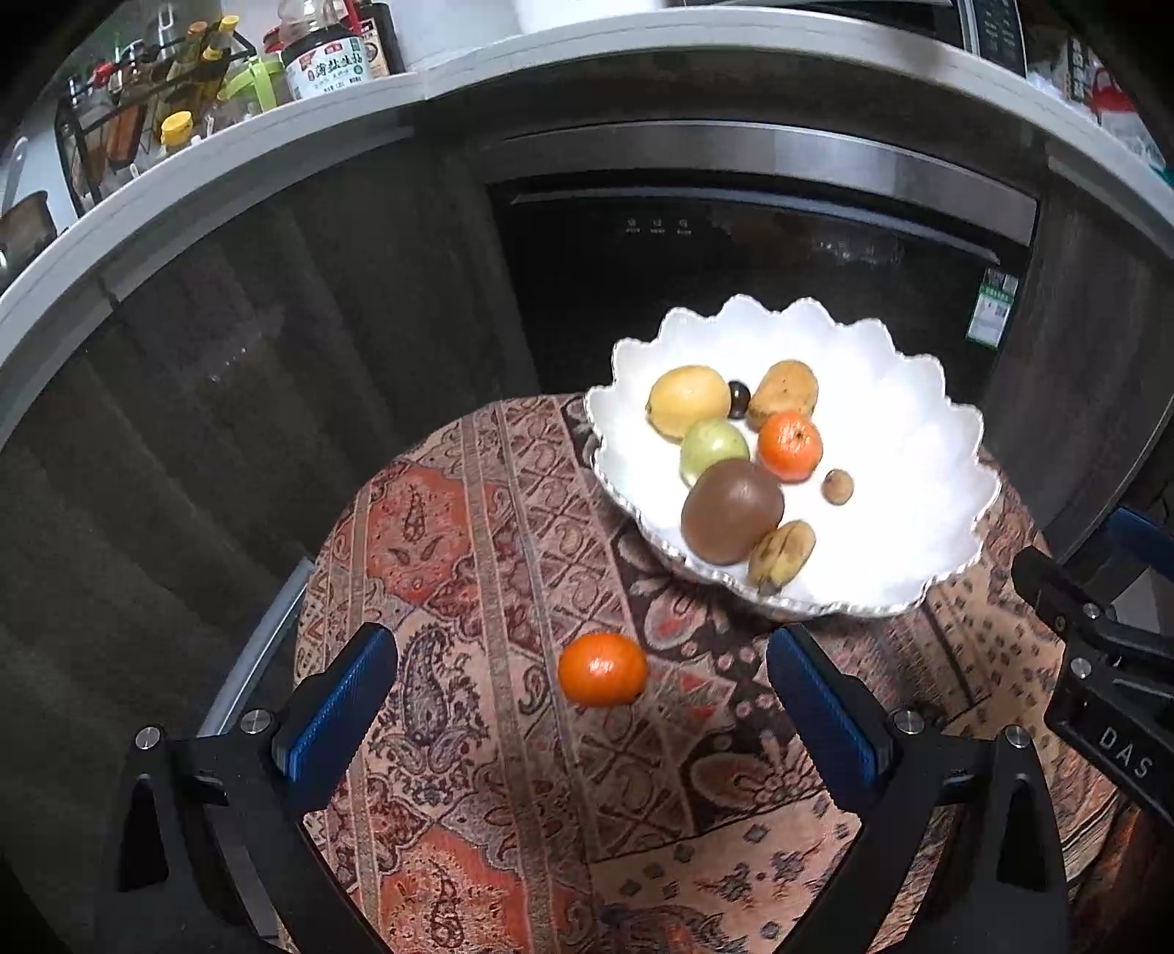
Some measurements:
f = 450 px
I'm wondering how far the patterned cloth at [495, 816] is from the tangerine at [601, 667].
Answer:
~4.2 inches
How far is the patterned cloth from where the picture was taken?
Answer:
7.8 inches.
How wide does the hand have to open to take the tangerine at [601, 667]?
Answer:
Roughly 1.8 inches.
